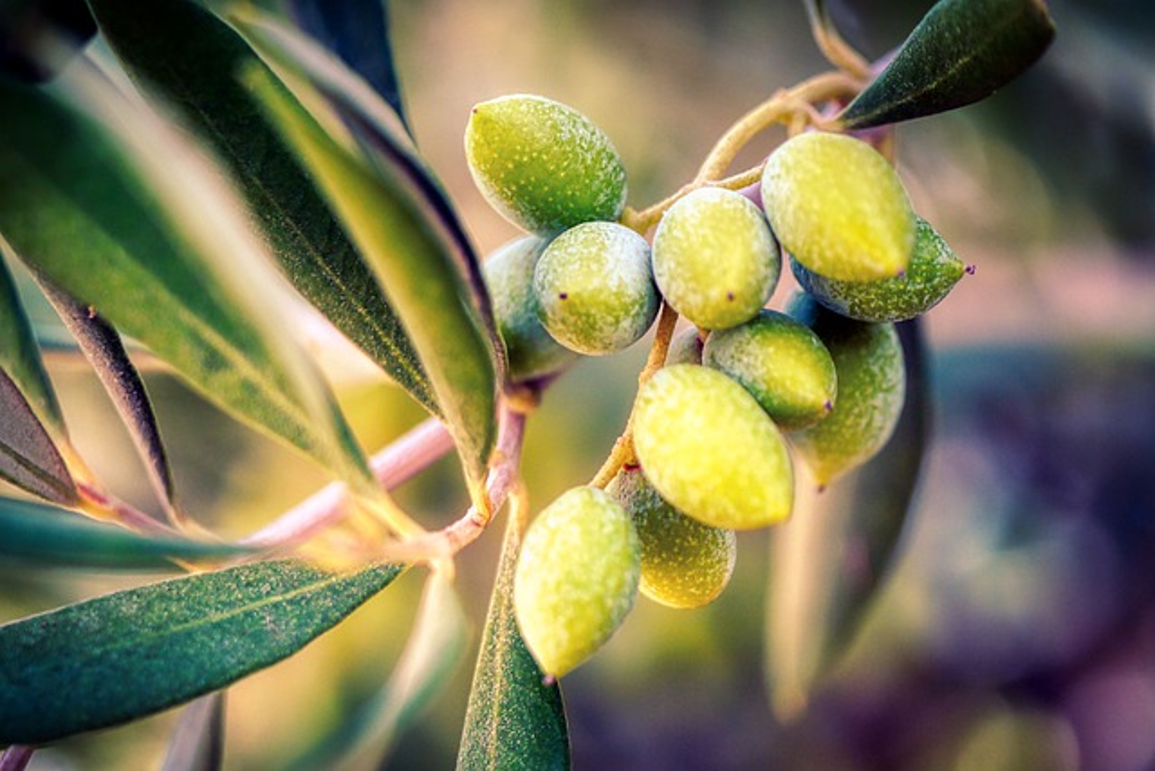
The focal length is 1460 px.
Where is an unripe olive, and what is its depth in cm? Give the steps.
Pixel: (854, 390)
Edge pixels: (849, 470), (854, 320)
Apparent size = sqrt((854 - 849)^2 + (470 - 320)^2) = 150 px
Actual size ≈ 2.0 cm
Depth = focal length * actual size / apparent size = 1460 * 2.0 / 150 = 19.5 cm
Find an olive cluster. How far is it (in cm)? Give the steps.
Pixel: (710, 367)
Edge pixels: (569, 670), (791, 139)
Apparent size = sqrt((791 - 569)^2 + (670 - 139)^2) = 576 px
Actual size ≈ 6.8 cm
Depth = focal length * actual size / apparent size = 1460 * 6.8 / 576 = 17.2 cm
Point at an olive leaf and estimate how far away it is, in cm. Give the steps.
Pixel: (408, 271)
Edge pixels: (242, 22), (491, 448)
Apparent size = sqrt((491 - 242)^2 + (448 - 22)^2) = 493 px
Actual size ≈ 5.3 cm
Depth = focal length * actual size / apparent size = 1460 * 5.3 / 493 = 15.7 cm
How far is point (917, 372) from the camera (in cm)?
23.6
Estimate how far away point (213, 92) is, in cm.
16.6
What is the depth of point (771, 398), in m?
0.17
